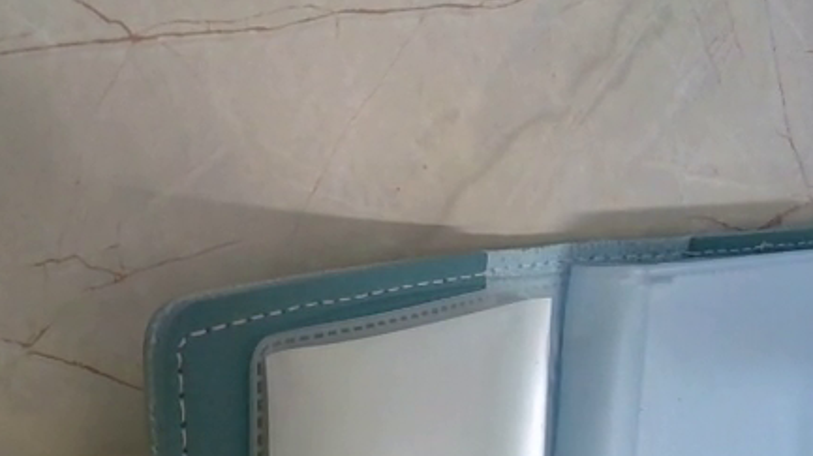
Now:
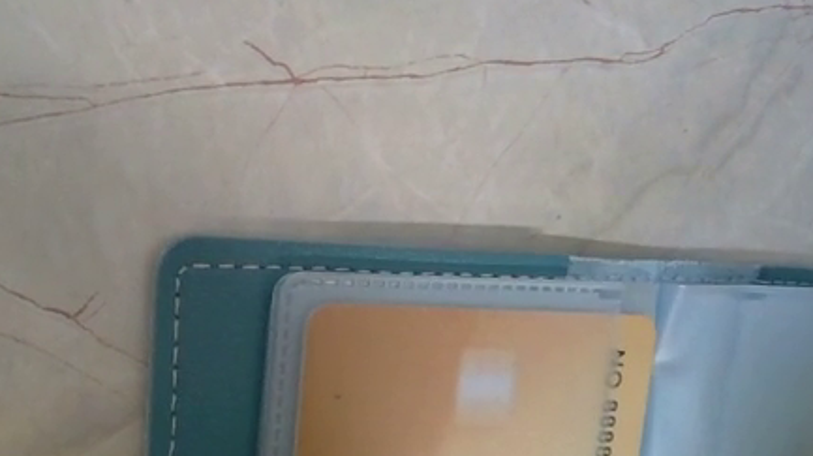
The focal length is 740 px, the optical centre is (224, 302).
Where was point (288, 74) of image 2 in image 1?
[124, 31]
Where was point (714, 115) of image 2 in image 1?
[583, 58]
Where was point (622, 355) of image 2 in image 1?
moved
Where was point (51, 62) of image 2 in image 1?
out of view
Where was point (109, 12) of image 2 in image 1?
out of view
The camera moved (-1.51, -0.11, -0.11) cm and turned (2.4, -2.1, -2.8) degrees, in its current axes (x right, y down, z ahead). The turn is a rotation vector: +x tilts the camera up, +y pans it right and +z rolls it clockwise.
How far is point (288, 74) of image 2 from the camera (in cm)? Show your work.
Match in image 1: (124, 31)
Lens distortion: small
With the camera's turn undone = (124, 31) rotated by (-2.4, 2.1, 2.8) degrees = (165, 63)
Parallax in x = 165 - 288 = -123 px
Pixels from centre = 165 - 224 = -59 px
Depth = (focal length * move right - pixels from centre * move ahead) / parallax = (740 * (-1.51) - (-59) * (-0.11)) / (-123) = (-1117.4 - 6.49) / (-123) = -1123.89 / (-123) = 9.1 cm
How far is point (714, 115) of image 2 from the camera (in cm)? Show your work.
Match in image 1: (583, 58)
Lens distortion: small
With the camera's turn undone = (583, 58) rotated by (-2.4, 2.1, 2.8) degrees = (623, 106)
Parallax in x = 623 - 714 = -91 px
Pixels from centre = 623 - 224 = 399 px
Depth = (focal length * move right - pixels from centre * move ahead) / parallax = (740 * (-1.51) - 399 * (-0.11)) / (-91) = (-1117.4 - (-43.89)) / (-91) = -1073.51 / (-91) = 11.8 cm
